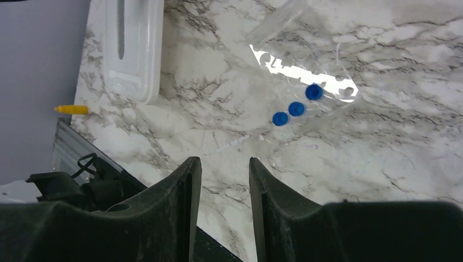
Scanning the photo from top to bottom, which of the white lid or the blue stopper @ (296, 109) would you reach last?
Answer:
the blue stopper
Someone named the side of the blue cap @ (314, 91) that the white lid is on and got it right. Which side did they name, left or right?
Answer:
left
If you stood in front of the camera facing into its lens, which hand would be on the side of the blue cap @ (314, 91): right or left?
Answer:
left
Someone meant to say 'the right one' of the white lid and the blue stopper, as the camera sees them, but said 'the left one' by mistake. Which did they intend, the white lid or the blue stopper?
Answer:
the blue stopper
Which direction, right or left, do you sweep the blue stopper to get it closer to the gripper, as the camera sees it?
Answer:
left
